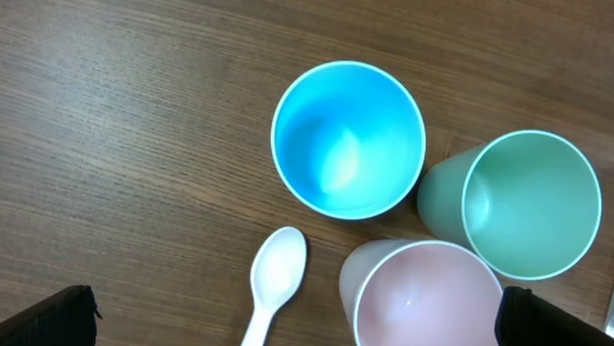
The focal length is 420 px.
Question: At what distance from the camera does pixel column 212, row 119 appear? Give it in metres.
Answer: 0.278

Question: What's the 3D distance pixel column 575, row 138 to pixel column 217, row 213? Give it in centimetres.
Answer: 26.7

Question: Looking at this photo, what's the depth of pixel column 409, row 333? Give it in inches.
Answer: 9.6

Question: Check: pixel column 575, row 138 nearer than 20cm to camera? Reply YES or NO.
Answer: NO.

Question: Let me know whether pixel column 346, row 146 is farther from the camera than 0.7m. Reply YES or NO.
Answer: NO.

